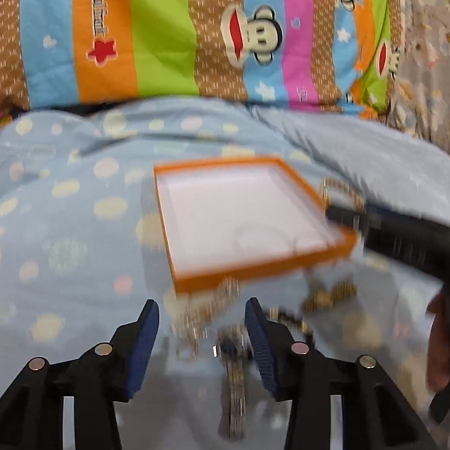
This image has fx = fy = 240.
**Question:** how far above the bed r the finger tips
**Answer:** The fingertips are 0.066m off the bed.

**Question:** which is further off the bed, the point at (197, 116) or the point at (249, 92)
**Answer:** Of the point at (197, 116) and the point at (249, 92), the point at (249, 92) is higher.

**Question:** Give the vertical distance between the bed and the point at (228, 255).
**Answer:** The point at (228, 255) is 0.000m above the bed.

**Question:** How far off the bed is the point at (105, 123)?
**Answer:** Measured up from the bed, the point at (105, 123) is at 0.044m.

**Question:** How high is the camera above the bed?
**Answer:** The camera is 0.184m above the bed.

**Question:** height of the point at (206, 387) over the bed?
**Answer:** Measured up from the bed, the point at (206, 387) is at 0.000m.

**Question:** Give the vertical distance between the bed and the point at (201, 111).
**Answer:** Relative to the bed, the height of the point at (201, 111) is 0.054m.

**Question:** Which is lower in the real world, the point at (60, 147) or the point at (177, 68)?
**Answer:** Of the point at (60, 147) and the point at (177, 68), the point at (60, 147) is lower.

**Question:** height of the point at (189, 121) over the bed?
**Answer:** Relative to the bed, the height of the point at (189, 121) is 0.036m.

